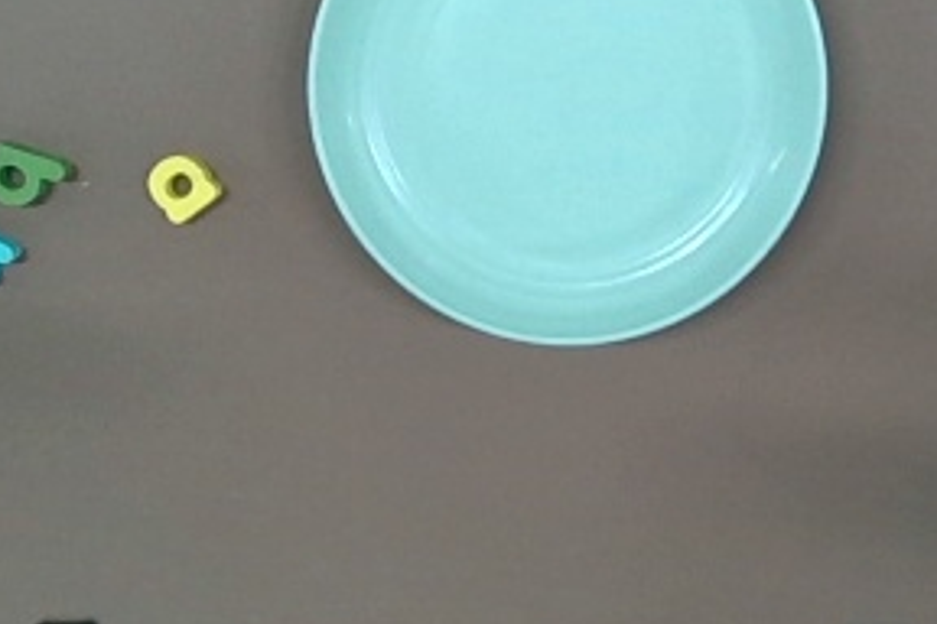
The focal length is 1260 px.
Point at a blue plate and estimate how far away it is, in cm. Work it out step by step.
Position in the image: (570, 63)
Endpoints: (310, 86), (824, 86)
Size in the image = 824 - 310 = 514 px
Physical size ≈ 19.6 cm
Distance = focal length * physical size / size in the image = 1260 * 19.6 / 514 = 48.0 cm
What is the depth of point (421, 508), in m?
0.544
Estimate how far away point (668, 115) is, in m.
0.498
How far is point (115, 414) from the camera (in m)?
0.543
